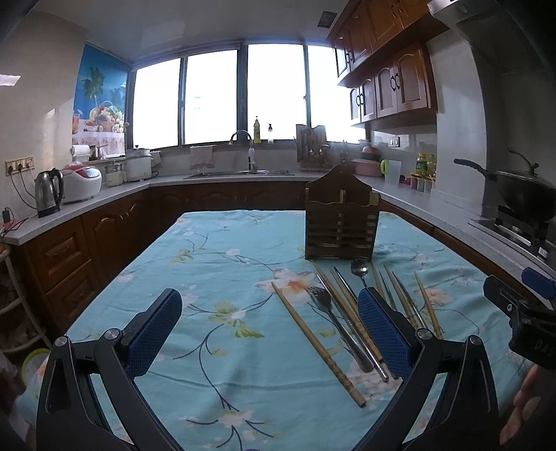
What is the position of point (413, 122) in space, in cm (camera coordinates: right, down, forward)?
(98.3, -71.3, 107.3)

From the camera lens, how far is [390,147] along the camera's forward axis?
155.5cm

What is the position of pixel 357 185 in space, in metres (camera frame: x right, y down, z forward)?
(0.185, -0.089, 0.411)

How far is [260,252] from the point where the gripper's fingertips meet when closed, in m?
0.31

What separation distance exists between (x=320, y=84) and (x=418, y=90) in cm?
130.5

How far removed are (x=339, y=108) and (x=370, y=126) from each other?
41.4 cm

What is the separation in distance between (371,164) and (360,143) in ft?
1.39

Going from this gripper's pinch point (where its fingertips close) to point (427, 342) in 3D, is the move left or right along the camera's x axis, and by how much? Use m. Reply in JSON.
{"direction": "right", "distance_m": 0.058}

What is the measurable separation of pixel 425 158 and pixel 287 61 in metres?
1.63

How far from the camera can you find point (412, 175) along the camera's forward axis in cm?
102.6

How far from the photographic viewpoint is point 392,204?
784mm

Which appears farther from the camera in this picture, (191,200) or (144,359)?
(191,200)

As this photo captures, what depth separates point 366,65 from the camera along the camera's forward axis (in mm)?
1081

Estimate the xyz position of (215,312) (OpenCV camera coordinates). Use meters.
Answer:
(-0.070, 0.113, 0.266)

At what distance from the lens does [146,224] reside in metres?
1.38

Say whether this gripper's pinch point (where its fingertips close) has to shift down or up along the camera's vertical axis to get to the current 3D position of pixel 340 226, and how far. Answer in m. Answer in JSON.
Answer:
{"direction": "up", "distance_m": 0.038}

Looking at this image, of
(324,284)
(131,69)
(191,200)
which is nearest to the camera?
(324,284)

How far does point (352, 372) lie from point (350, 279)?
0.612ft

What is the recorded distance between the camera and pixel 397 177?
1230 millimetres

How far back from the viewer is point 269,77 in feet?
5.80

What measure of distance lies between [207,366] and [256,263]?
236 millimetres

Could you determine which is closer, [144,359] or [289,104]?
[144,359]

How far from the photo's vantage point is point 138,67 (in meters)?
1.59

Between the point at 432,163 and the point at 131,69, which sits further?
the point at 131,69

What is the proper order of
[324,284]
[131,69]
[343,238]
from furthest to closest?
1. [131,69]
2. [343,238]
3. [324,284]

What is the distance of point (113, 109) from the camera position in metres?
1.51

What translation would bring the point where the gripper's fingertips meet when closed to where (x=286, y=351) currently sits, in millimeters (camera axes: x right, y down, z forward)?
(21, 100, 75)
